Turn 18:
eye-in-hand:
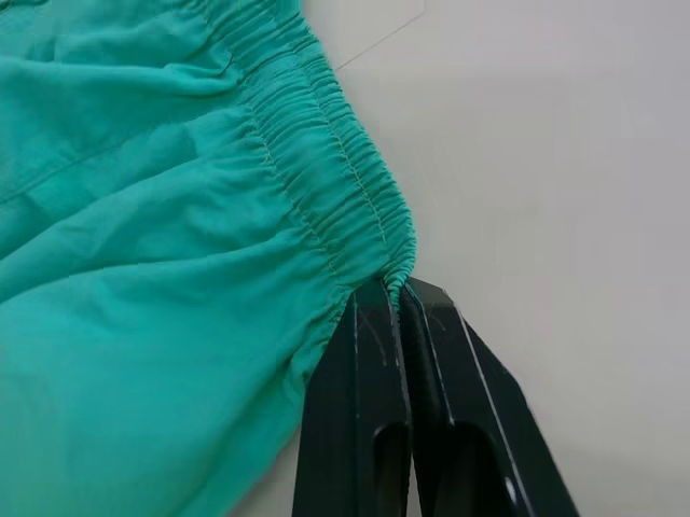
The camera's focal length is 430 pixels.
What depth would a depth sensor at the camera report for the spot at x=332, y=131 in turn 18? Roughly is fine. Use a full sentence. The distance from the camera to the spot at x=332, y=131 in turn 18 comes out to 10 centimetres.
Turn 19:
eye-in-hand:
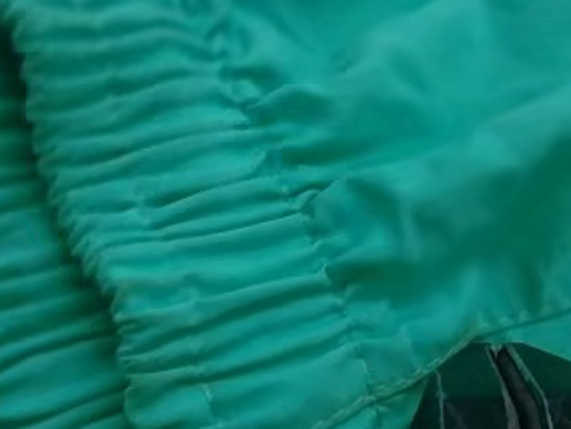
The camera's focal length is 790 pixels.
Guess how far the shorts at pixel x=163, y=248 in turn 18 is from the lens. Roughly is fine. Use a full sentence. The camera is separated from the shorts at pixel x=163, y=248 in turn 18 by 11 centimetres.
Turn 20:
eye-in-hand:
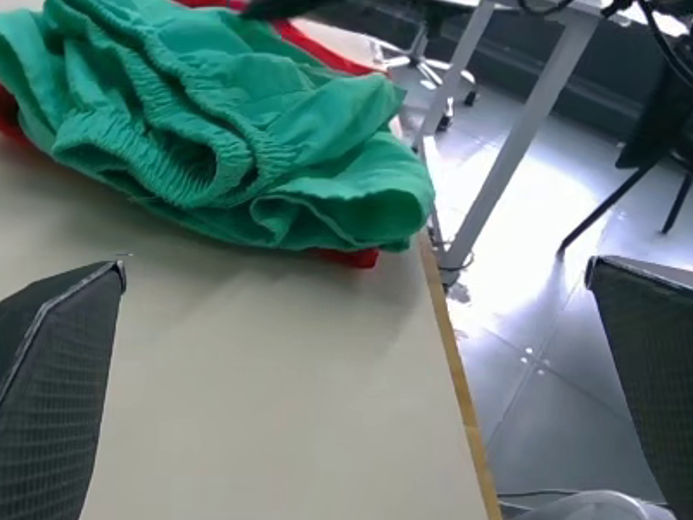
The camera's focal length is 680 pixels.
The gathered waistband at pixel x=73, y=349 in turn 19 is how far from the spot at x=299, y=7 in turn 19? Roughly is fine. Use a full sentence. The spot at x=299, y=7 in turn 19 and the gathered waistband at pixel x=73, y=349 in turn 19 are 6 centimetres apart.
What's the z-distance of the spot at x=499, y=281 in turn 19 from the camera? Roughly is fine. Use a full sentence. The camera sees the spot at x=499, y=281 in turn 19 at a depth of 10 centimetres.
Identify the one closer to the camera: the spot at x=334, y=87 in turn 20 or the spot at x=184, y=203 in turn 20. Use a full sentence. Between the spot at x=334, y=87 in turn 20 and the spot at x=184, y=203 in turn 20, the lens is nearest to the spot at x=184, y=203 in turn 20.
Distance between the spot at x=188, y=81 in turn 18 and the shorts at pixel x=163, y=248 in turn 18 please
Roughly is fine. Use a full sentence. Taking depth into account, the spot at x=188, y=81 in turn 18 and the shorts at pixel x=163, y=248 in turn 18 are 5 centimetres apart.
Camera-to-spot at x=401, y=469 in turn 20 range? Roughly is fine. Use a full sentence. In camera coordinates, the spot at x=401, y=469 in turn 20 has a depth of 25 centimetres.
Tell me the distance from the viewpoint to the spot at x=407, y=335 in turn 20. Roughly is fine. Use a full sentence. Looking through the camera, the spot at x=407, y=335 in turn 20 is about 30 centimetres away.
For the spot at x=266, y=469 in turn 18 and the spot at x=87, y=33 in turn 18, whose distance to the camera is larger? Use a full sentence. Seen from the camera, of the spot at x=266, y=469 in turn 18 and the spot at x=87, y=33 in turn 18 the further one is the spot at x=87, y=33 in turn 18.
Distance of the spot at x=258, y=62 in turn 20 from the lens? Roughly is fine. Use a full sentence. From where the picture was taken, the spot at x=258, y=62 in turn 20 is about 33 centimetres away.
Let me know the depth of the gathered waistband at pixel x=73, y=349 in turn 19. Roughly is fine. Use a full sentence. The estimated depth of the gathered waistband at pixel x=73, y=349 in turn 19 from the camera is 9 centimetres.
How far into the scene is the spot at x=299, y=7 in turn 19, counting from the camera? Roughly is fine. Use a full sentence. The photo places the spot at x=299, y=7 in turn 19 at a depth of 11 centimetres.
